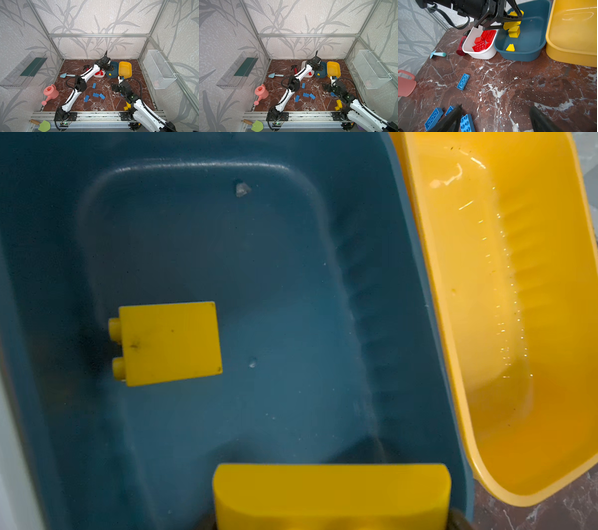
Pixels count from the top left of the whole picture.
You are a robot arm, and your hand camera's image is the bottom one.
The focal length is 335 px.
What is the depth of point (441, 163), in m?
0.267
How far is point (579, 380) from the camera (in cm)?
25.7
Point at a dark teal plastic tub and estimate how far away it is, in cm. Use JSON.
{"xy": [270, 251], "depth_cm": 20.1}
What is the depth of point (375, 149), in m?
0.171
